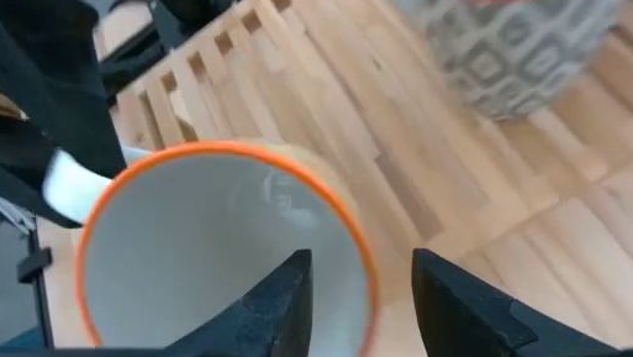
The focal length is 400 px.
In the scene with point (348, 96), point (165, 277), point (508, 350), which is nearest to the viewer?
point (508, 350)

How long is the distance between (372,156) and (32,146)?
164mm

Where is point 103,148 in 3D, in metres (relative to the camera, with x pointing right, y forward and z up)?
(-0.070, 0.134, 0.010)

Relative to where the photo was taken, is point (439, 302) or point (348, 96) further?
point (348, 96)

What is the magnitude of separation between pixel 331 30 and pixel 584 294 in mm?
287

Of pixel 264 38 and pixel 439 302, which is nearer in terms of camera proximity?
pixel 439 302

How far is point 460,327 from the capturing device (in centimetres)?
7.3

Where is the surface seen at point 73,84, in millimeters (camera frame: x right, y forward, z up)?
(-81, 137, 31)

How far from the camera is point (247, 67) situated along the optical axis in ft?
0.97

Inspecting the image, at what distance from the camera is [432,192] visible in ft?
0.72

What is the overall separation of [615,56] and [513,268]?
19.6 cm

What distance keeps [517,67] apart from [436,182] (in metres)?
0.08

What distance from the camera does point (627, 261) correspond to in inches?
12.11

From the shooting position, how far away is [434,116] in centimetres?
23.2

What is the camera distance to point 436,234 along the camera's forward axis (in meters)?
0.21

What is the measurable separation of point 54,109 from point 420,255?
12.1cm

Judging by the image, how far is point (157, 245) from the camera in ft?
0.42

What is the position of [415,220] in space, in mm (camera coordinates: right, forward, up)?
(54, 216, -23)

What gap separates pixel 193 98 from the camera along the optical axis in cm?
30.4

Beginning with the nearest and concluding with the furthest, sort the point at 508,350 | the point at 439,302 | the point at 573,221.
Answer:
1. the point at 508,350
2. the point at 439,302
3. the point at 573,221

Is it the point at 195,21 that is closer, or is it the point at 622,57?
the point at 622,57

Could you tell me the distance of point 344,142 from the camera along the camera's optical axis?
250mm

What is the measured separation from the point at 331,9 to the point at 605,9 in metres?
0.19
